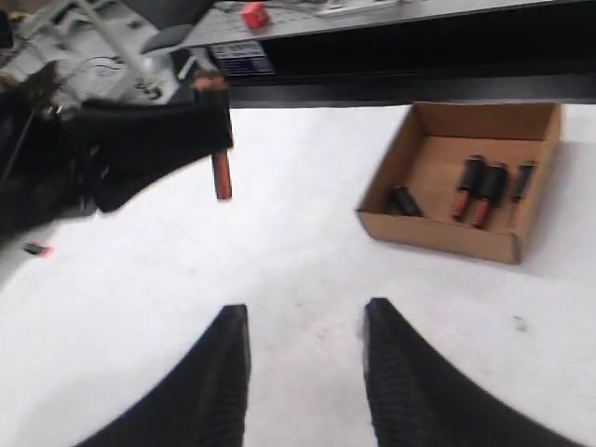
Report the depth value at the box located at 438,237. About 0.462 metres
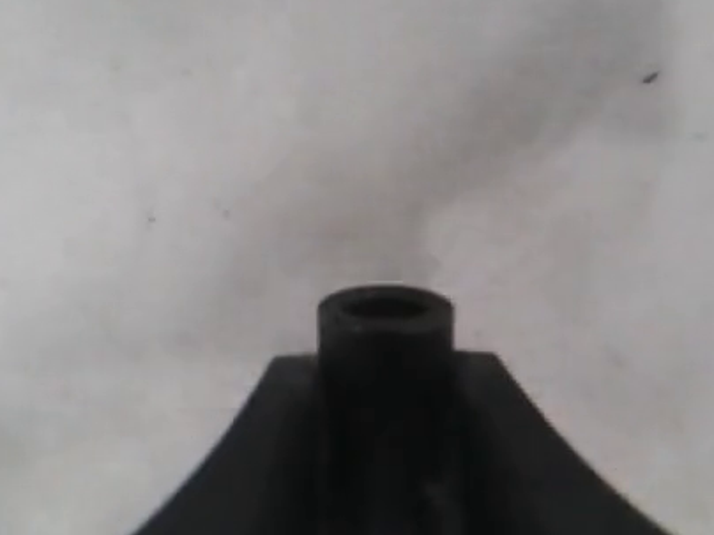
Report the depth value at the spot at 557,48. About 0.140 metres
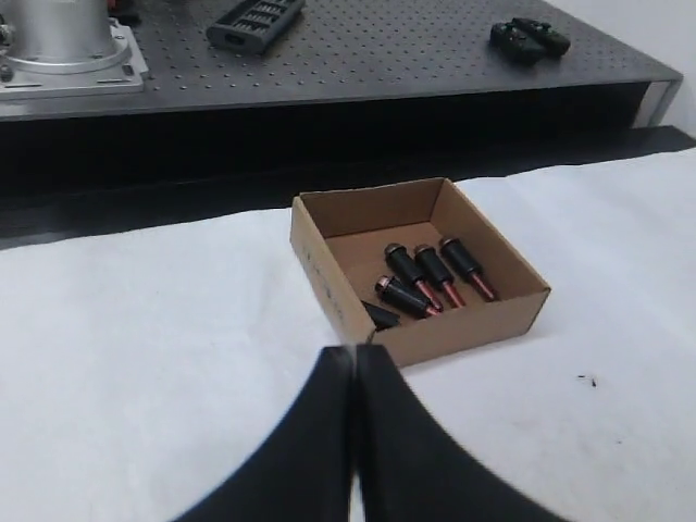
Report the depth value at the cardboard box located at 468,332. About 0.403 metres
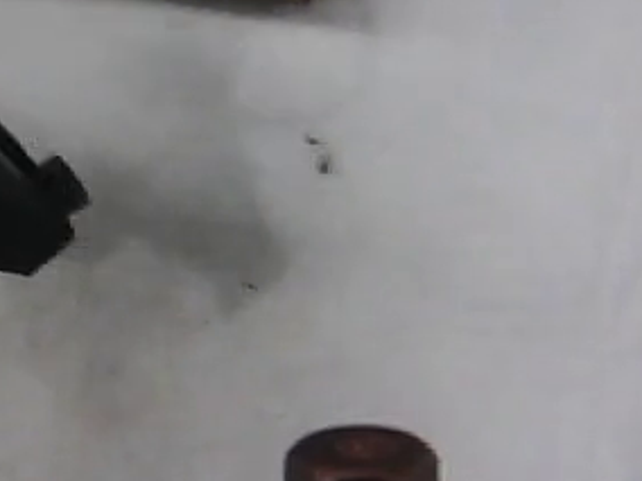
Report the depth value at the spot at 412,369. About 0.330 metres
